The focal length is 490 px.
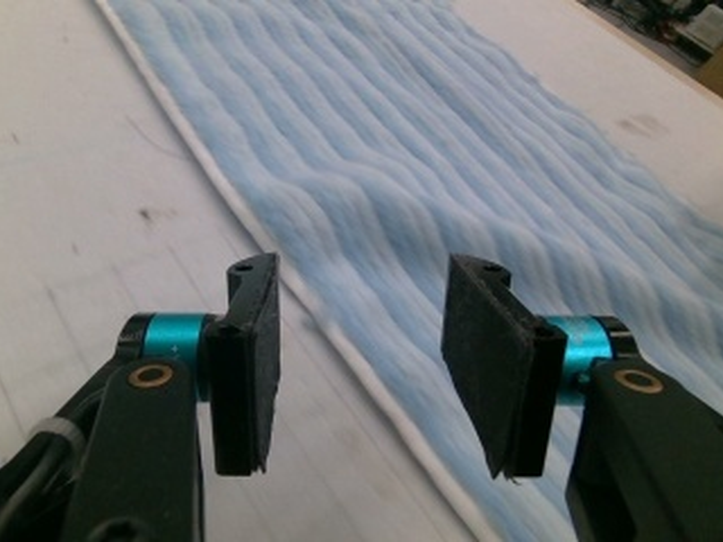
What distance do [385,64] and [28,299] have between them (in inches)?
9.34

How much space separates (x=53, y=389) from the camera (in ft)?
0.401

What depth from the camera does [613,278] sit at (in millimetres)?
236

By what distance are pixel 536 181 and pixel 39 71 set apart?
24.4 centimetres

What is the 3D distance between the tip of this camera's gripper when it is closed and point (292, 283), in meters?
0.063

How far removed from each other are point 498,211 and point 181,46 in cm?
17.6

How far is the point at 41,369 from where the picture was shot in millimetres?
124

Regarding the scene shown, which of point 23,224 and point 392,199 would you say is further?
point 392,199

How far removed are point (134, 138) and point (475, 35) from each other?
28.3 cm

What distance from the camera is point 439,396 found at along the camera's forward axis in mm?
165

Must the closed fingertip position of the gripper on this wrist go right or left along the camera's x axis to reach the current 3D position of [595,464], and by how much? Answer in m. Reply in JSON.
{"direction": "right", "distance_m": 0.034}

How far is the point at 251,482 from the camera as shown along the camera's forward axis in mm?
127

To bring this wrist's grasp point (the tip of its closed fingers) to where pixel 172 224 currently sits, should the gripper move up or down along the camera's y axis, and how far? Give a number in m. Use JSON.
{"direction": "up", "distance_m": 0.024}

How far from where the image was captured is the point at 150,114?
0.654ft

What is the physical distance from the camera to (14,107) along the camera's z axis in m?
0.176

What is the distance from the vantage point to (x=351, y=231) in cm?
19.8

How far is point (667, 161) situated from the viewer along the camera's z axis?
0.345m

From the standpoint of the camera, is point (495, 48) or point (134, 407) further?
point (495, 48)

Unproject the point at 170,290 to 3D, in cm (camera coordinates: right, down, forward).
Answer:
(-6.1, 0.6, 15.3)

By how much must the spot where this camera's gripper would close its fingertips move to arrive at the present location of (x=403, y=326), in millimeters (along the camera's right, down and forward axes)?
(15, 12, 64)

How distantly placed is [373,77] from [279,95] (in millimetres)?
68

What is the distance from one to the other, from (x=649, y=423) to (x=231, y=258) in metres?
0.135

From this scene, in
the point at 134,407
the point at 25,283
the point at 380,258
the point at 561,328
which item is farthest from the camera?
the point at 380,258

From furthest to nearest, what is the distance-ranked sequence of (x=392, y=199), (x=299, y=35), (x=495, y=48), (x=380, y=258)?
1. (x=495, y=48)
2. (x=299, y=35)
3. (x=392, y=199)
4. (x=380, y=258)

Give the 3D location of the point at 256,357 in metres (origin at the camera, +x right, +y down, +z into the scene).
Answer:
(-0.016, 0.013, 0.072)

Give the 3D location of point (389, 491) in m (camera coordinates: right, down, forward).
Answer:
(0.008, 0.062, 0.140)

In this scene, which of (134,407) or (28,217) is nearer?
(134,407)
